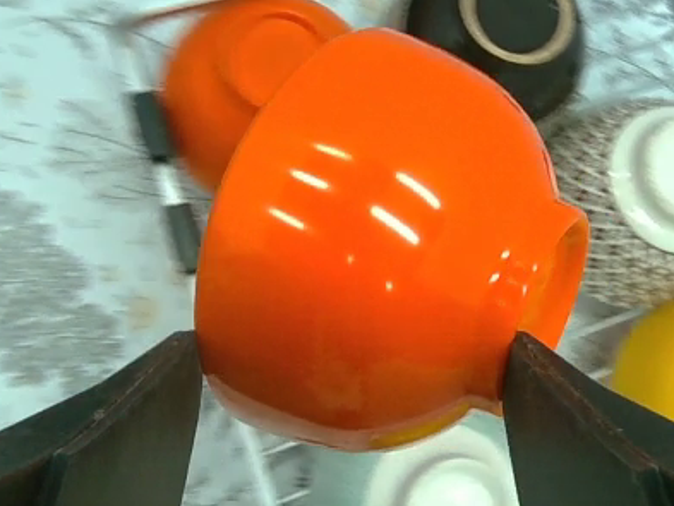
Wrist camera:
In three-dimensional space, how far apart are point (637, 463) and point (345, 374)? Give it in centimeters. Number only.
6.4
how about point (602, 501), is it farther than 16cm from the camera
no
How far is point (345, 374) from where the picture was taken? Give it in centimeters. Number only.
13.2
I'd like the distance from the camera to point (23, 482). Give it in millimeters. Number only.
71
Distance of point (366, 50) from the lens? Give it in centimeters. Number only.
14.5
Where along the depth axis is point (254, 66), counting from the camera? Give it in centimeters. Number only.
29.0
